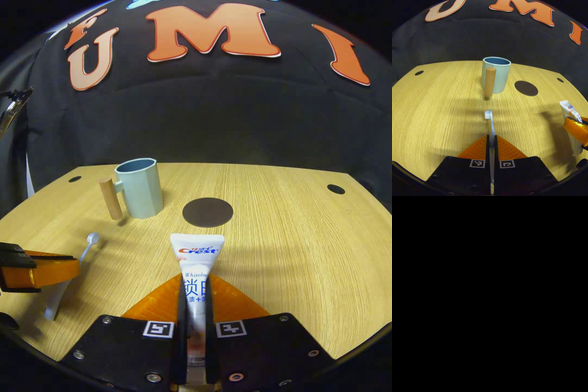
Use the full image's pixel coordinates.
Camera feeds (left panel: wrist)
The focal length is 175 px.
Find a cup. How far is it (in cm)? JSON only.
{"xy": [139, 188], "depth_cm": 25.7}
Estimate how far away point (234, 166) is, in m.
0.47
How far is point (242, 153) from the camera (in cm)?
46.3
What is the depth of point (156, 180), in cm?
27.8
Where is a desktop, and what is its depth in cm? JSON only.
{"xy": [305, 262], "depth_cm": 18.1}
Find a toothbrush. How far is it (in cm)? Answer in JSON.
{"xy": [82, 256], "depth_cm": 20.6}
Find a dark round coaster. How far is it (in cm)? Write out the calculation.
Location: (207, 212)
Edge pixels: (182, 212), (233, 212)
Apparent size = 233 − 182 = 51 px
Physical size ≈ 8.6 cm
Depth = focal length × physical size ÷ apparent size = 175 × 8.6 ÷ 51 = 29.5 cm
